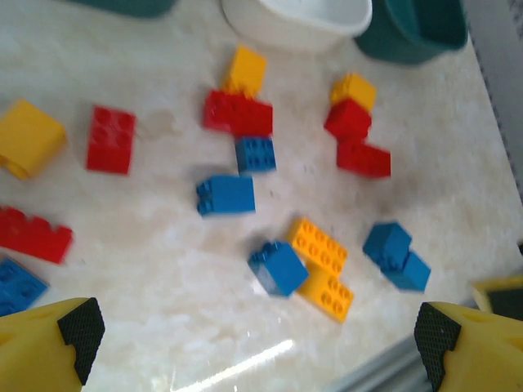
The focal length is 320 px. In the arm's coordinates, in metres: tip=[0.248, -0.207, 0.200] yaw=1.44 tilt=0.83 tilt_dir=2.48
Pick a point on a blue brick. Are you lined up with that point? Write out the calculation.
Blue brick: pixel (276, 265)
Going straight down, the gripper lands at: (143, 289)
Offset right in the picture ≈ 0.103 m
Offset up in the picture ≈ 0.021 m
Picture right, in the arm's axes = (cos(yaw), sin(yaw)) = (cos(1.44), sin(1.44)) = (0.130, 0.991)
Picture up, in the arm's axes = (-sin(yaw), cos(yaw)) = (-0.991, 0.130)
Move = offset right · picture right + offset up · picture up = 0.103 · (0.130, 0.991) + 0.021 · (-0.991, 0.130) = (-0.007, 0.105) m
Target = tip + move = (0.248, -0.207) + (-0.007, 0.105) = (0.241, -0.102) m
Length of the move = √((-0.007)² + 0.105²) = 0.105 m
Lined up (within 0.02 m)? 0.105 ≥ 0.02, so no
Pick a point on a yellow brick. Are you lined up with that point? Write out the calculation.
Yellow brick: pixel (307, 240)
Going straight down, the gripper lands at: (143, 289)
Offset right in the picture ≈ 0.144 m
Offset up in the picture ≈ 0.045 m
Picture right, in the arm's axes = (cos(yaw), sin(yaw)) = (cos(1.44), sin(1.44)) = (0.130, 0.991)
Picture up, in the arm's axes = (-sin(yaw), cos(yaw)) = (-0.991, 0.130)
Move = offset right · picture right + offset up · picture up = 0.144 · (0.130, 0.991) + 0.045 · (-0.991, 0.130) = (-0.026, 0.149) m
Target = tip + move = (0.248, -0.207) + (-0.026, 0.149) = (0.222, -0.058) m
Length of the move = √((-0.026)² + 0.149²) = 0.151 m
Lined up (within 0.02 m)? 0.151 ≥ 0.02, so no
